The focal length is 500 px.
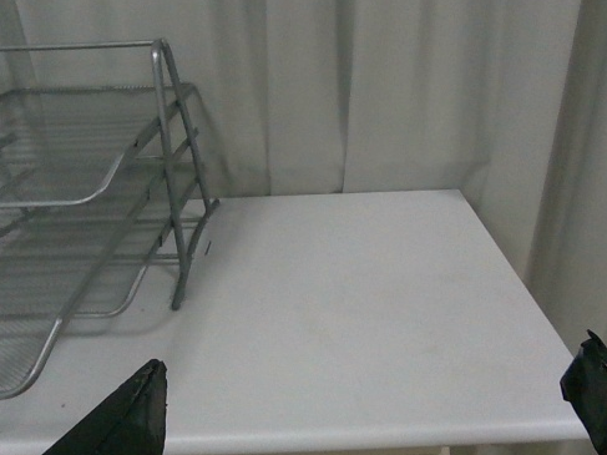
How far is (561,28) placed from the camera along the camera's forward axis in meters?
0.62

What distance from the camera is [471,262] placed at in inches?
24.68

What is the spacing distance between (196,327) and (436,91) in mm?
471

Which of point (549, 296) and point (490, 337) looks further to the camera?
point (549, 296)

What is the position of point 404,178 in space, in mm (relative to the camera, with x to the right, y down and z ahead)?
(160, -77, 792)

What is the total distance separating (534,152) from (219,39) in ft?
1.51

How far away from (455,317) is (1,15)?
0.67 metres

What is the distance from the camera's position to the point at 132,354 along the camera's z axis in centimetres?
49.2

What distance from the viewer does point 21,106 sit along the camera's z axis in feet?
2.21

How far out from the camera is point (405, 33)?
2.189ft

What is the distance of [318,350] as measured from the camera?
1.613ft

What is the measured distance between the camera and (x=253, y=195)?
2.636 feet

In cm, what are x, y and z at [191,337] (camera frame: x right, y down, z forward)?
(-11.7, 11.4, 51.3)

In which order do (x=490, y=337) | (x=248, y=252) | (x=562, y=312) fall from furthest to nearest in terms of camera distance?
(x=562, y=312) → (x=248, y=252) → (x=490, y=337)

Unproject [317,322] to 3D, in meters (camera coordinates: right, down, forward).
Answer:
(0.015, 0.102, 0.531)

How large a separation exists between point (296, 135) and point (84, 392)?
0.46 metres

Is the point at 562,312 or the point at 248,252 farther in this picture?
the point at 562,312

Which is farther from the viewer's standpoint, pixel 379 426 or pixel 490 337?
pixel 490 337

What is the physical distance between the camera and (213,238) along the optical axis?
69.1 centimetres

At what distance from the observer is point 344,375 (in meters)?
0.46

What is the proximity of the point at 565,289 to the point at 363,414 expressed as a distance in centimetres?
55.1

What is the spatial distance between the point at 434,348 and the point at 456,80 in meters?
0.41

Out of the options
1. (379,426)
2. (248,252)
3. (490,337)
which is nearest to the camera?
(379,426)
